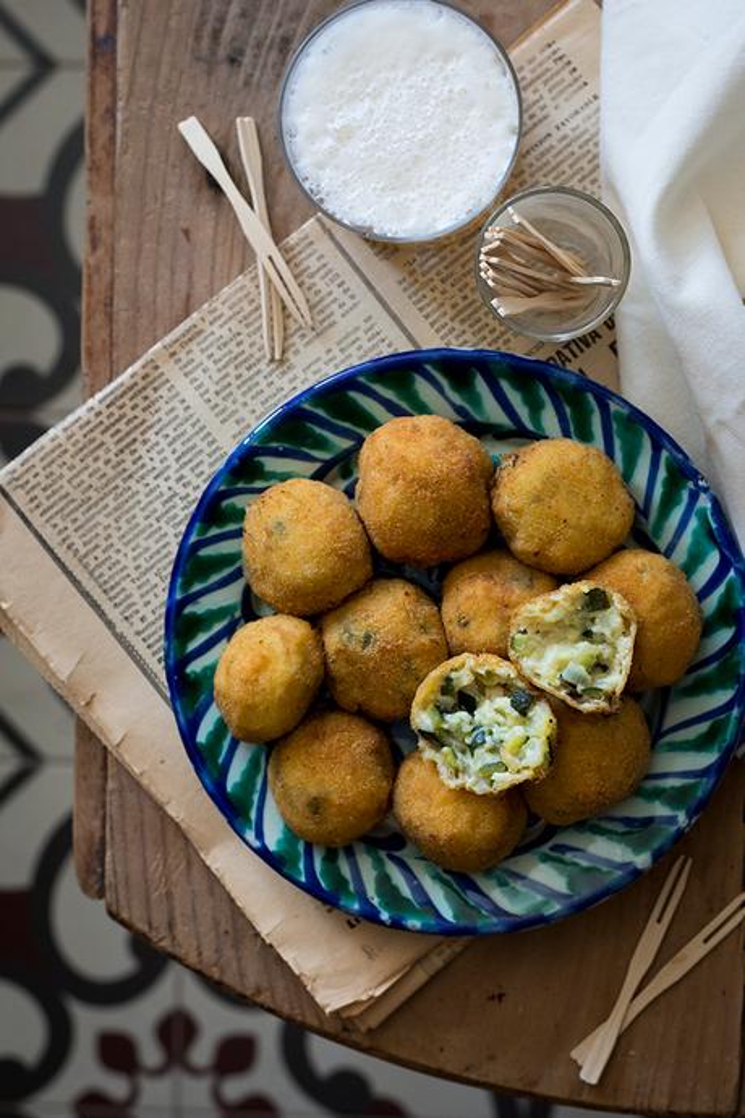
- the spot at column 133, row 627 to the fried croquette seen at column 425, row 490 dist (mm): 133
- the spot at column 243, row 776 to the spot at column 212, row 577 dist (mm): 72
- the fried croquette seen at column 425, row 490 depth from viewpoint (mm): 691
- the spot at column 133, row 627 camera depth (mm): 752
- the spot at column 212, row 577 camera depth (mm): 726
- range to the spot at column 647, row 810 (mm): 716
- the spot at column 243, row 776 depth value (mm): 725
